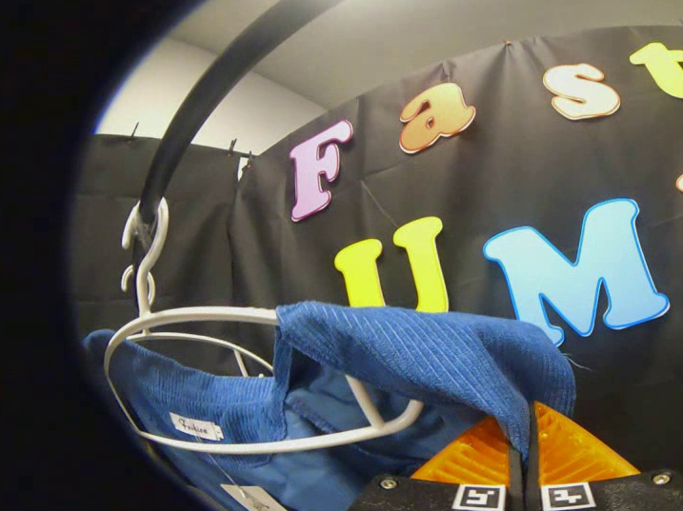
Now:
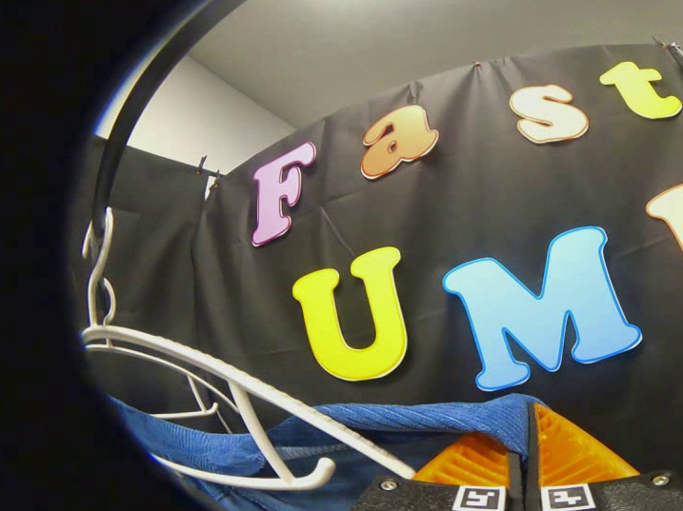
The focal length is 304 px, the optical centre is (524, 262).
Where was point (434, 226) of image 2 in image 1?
[474, 198]
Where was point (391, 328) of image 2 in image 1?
[433, 294]
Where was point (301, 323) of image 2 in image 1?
[343, 292]
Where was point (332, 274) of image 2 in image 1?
[375, 244]
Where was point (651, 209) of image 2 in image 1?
[680, 184]
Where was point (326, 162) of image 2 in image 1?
[363, 138]
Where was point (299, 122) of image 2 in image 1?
[330, 103]
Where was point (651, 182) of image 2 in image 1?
[680, 158]
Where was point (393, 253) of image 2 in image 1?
[435, 223]
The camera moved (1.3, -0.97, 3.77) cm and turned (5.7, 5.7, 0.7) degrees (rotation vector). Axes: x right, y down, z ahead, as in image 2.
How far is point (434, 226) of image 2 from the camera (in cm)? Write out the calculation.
Match in image 1: (474, 198)
Lens distortion: too large to triangulate
Depth ≈ 63.0 cm
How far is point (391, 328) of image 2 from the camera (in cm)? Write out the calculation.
Match in image 1: (433, 294)
Lens distortion: too large to triangulate
Depth ≈ 57.3 cm
